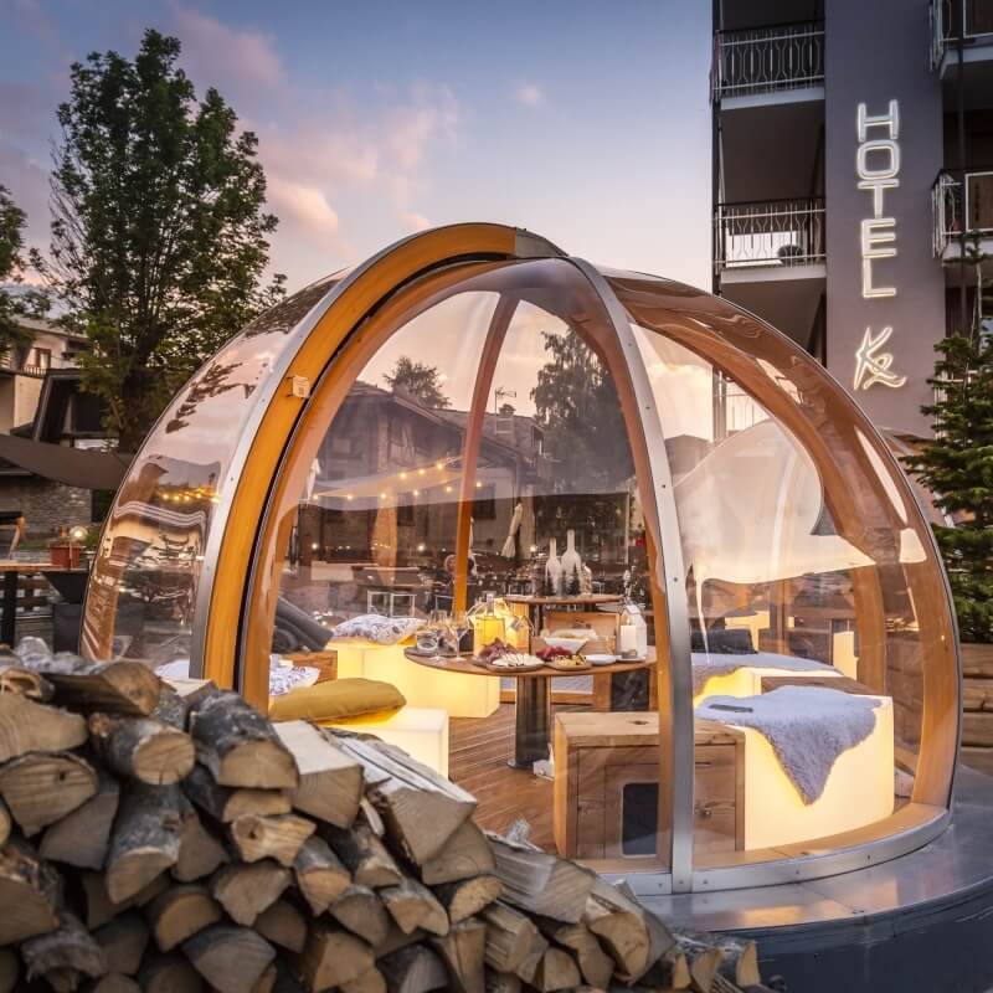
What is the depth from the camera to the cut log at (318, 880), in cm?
149.4
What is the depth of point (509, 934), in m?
1.690
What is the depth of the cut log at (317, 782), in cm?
157.0
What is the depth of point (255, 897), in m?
1.463
